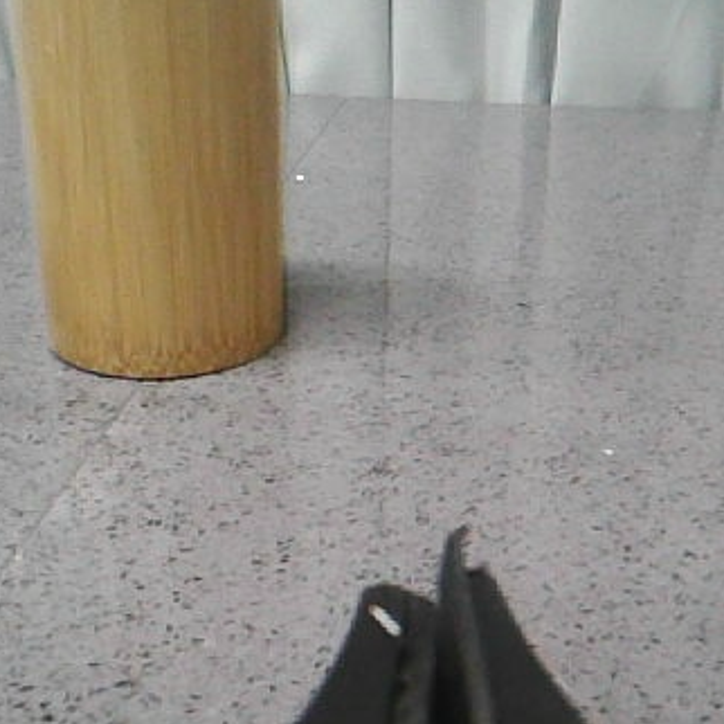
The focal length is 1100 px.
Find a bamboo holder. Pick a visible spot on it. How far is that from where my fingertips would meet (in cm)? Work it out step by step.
Where the fingertips would meet: at (439, 664), depth ≈ 11.7 cm
Bamboo holder: at (145, 28), depth ≈ 31.3 cm
Ahead = object depth − fingertip depth = 31.3 − 11.7 = 19.6 cm
Right of the fingertips ≈ -7.8 cm
Down from the fingertips ≈ -12.6 cm
Straight-line distance = √(ahead² + right² + down²) = √(19.6² + (-7.8)² + (-12.6)²) = 24.6 cm
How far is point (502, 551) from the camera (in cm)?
27.7
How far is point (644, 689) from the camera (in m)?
0.234
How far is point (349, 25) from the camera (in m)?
0.738
